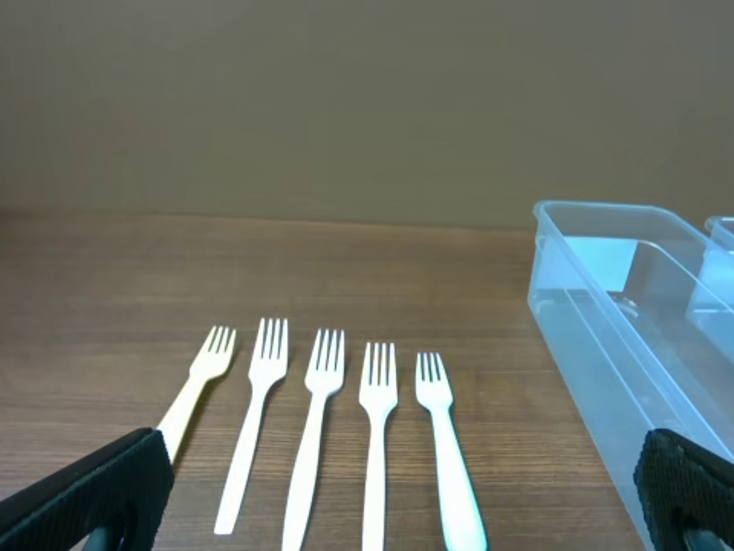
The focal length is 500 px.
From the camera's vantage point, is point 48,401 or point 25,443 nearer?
point 25,443

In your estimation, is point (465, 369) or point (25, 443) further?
point (465, 369)

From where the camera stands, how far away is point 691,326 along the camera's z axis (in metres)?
0.436

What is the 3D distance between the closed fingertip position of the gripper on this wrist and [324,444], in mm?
240

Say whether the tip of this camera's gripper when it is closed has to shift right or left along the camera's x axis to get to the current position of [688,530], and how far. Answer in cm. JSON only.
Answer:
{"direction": "right", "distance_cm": 4.7}

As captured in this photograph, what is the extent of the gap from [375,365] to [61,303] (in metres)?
0.285

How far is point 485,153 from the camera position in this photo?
58.6cm

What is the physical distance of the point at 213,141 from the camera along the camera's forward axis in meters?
0.595

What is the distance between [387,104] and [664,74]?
1.029 feet

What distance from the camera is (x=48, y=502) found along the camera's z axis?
0.069 metres

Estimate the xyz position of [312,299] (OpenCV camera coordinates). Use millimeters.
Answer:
(-50, 22, 473)

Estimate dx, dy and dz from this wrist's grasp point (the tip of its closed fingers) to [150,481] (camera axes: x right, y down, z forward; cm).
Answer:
(-4.6, 0.3, -0.3)

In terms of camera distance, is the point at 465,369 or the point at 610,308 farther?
the point at 465,369

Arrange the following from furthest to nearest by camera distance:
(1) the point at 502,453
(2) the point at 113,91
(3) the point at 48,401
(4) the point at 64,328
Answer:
1. (2) the point at 113,91
2. (4) the point at 64,328
3. (3) the point at 48,401
4. (1) the point at 502,453

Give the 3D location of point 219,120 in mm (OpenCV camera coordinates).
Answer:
(-167, -177, 582)

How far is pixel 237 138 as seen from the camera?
591 millimetres

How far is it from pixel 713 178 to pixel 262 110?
557 millimetres

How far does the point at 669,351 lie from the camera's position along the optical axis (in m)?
0.412

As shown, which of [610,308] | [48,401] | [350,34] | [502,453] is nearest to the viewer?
[610,308]

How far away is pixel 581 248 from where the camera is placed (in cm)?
45.8

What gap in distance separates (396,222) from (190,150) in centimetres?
26.0

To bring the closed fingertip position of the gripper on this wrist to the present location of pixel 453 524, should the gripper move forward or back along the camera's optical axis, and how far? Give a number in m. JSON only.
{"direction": "forward", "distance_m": 0.173}

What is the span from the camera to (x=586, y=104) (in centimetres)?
55.1

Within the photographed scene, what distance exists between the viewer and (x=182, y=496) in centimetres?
28.7

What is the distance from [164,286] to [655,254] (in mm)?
466

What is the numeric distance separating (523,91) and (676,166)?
0.725 feet

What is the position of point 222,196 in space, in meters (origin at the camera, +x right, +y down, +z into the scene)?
(-0.176, -0.097, 0.629)
